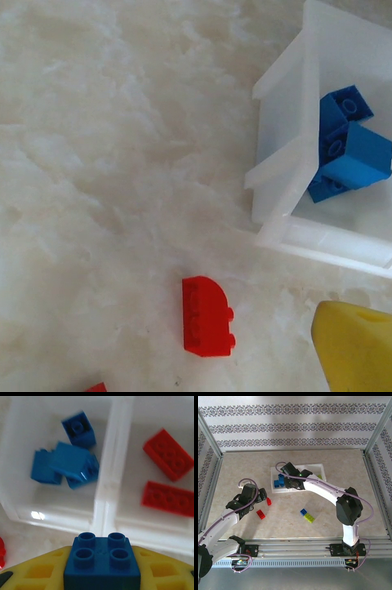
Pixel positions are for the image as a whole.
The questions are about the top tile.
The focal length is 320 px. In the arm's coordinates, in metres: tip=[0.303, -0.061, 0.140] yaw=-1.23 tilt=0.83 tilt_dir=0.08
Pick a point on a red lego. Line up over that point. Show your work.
Red lego: pixel (207, 316)
Spot straight below the gripper: (99, 312)
Gap right in the picture ≈ 0.062 m
Gap up in the picture ≈ -0.001 m
Picture right, in the arm's axes = (cos(yaw), sin(yaw)) = (cos(-1.23), sin(-1.23)) = (0.334, -0.942)
Picture up, in the arm's axes = (-sin(yaw), cos(yaw)) = (0.942, 0.334)
Move = gap right × picture right + gap up × picture up = 0.062 × (0.334, -0.942) + (-0.001) × (0.942, 0.334) = (0.020, -0.059) m
New position = tip + move = (0.303, -0.061) + (0.020, -0.059) = (0.323, -0.120) m
Distance to move = √(0.020² + (-0.059)²) = 0.062 m
Already lined up (within 0.02 m)? 0.062 ≥ 0.02, so no
